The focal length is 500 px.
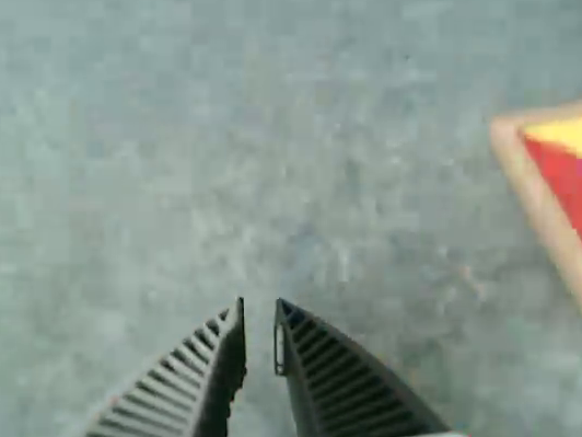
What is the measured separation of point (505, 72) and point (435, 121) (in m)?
0.046

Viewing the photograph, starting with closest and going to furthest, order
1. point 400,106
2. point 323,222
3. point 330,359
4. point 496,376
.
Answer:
point 330,359
point 496,376
point 323,222
point 400,106

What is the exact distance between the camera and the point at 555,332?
0.571ft

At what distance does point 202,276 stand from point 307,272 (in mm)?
40

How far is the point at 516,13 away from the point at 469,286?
5.82 inches

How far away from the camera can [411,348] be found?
174mm

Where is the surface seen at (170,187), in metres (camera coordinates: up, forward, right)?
(0.013, 0.207, -0.050)

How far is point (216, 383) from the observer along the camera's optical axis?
0.304 ft

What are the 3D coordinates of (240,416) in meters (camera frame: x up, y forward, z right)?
(-0.066, 0.165, -0.017)

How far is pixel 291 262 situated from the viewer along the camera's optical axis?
188 millimetres

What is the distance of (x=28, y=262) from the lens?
0.193 m

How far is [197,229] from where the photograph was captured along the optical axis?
19.6 centimetres

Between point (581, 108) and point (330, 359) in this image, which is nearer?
point (330, 359)

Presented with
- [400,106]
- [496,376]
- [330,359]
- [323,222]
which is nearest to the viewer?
[330,359]

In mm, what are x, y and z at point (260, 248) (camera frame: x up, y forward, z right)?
(-11, 191, -12)

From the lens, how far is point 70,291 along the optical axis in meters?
0.186

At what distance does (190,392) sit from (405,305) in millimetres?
109

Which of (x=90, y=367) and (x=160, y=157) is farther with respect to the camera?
(x=160, y=157)

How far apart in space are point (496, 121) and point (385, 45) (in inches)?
2.46

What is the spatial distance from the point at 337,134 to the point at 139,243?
3.69 inches

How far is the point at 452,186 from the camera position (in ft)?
0.657

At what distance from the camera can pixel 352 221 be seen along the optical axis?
19.4cm
